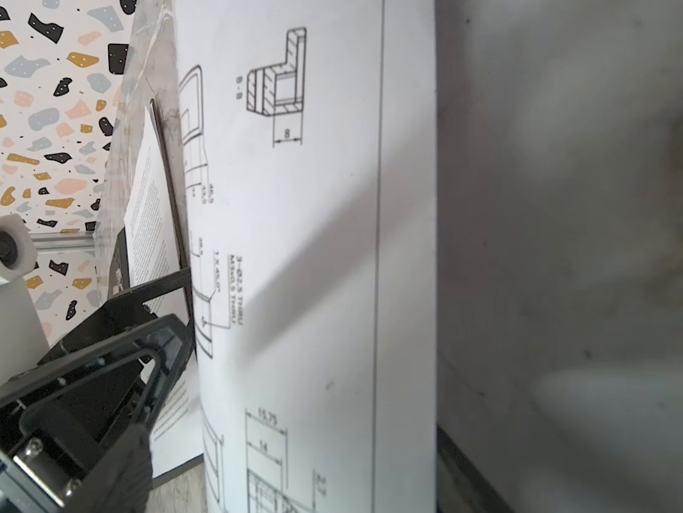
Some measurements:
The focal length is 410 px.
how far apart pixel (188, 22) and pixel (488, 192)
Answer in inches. 4 inches
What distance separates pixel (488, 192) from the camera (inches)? 4 inches
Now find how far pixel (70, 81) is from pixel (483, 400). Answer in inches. 27 inches
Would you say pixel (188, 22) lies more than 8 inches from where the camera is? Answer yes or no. no
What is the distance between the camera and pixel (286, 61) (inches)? 3 inches
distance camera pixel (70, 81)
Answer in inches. 22 inches
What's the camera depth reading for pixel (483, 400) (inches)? 5 inches
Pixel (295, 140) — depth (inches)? 3 inches
